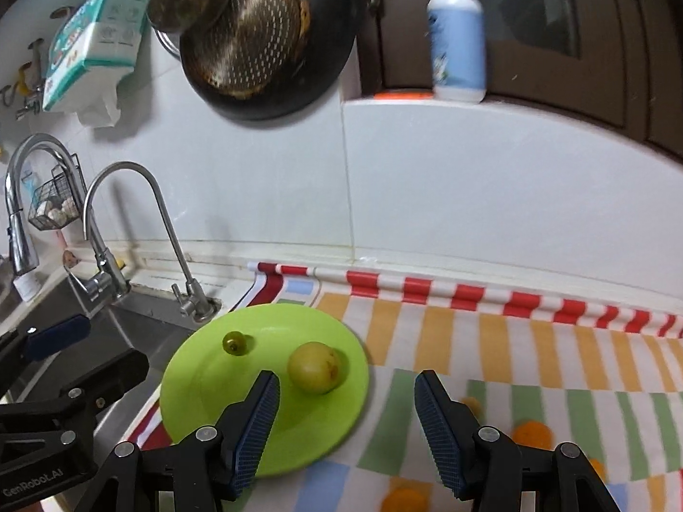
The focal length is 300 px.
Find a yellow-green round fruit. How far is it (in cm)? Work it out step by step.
Location: (315, 367)
Opposite edges: (307, 342), (322, 394)
Apparent size = √((322 − 307)² + (394 − 342)²) = 54 px
Actual size ≈ 5.0 cm
Distance from the camera = focal length × actual size / apparent size = 300 × 5.0 / 54 = 27.8 cm
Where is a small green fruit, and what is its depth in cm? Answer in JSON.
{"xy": [235, 342], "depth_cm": 30.6}
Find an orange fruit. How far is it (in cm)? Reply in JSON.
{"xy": [403, 505], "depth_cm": 16.8}
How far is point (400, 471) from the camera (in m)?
0.21
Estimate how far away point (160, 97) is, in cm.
30.6
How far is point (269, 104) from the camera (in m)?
0.27
